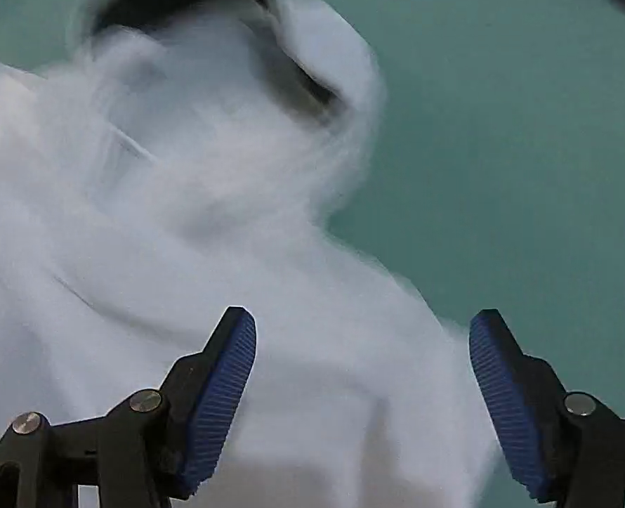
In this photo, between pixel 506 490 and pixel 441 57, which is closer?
pixel 506 490

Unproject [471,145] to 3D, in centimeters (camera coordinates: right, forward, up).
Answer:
(12.8, 32.6, 8.7)

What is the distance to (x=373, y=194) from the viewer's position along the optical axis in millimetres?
285

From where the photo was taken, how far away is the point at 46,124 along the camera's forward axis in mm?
253

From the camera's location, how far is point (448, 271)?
0.265 m

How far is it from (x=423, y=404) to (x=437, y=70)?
302 mm

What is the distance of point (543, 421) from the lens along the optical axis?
69 mm

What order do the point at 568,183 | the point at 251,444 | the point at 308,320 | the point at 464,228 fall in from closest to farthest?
1. the point at 251,444
2. the point at 308,320
3. the point at 464,228
4. the point at 568,183

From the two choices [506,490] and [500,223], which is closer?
[506,490]

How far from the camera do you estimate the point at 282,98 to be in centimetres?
28.7

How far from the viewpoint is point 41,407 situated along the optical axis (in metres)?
0.179

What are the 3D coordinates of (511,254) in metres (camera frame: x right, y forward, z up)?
(0.138, 0.280, -0.002)

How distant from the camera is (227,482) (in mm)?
181

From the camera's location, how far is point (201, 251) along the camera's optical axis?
0.230m

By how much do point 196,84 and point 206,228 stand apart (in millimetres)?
127

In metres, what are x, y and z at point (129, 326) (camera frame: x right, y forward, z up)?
(-0.094, 0.207, -0.038)

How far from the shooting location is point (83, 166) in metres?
0.244

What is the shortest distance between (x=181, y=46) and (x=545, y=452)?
1.168 ft

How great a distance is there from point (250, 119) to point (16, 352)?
203 millimetres

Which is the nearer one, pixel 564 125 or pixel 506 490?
pixel 506 490

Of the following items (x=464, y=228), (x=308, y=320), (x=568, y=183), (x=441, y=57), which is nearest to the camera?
(x=308, y=320)

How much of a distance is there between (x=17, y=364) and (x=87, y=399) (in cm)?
4.6

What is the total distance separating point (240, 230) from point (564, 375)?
0.221 m
